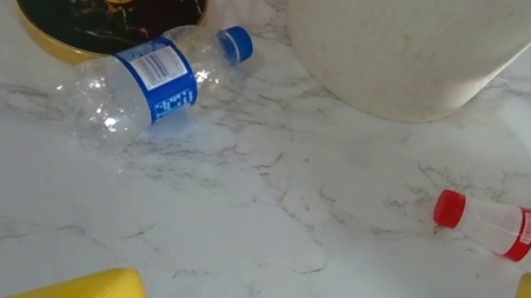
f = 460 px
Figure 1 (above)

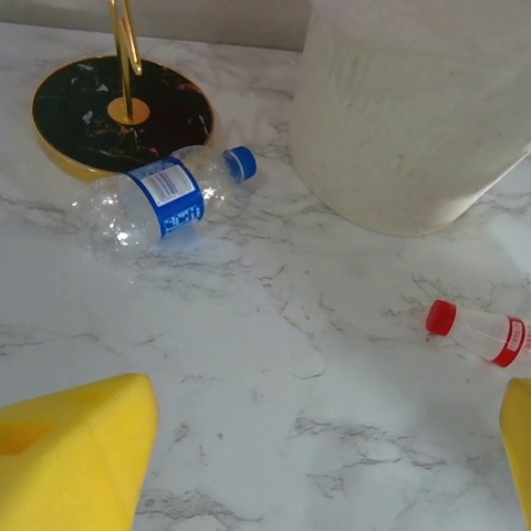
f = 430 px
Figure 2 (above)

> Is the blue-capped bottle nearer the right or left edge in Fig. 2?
Left.
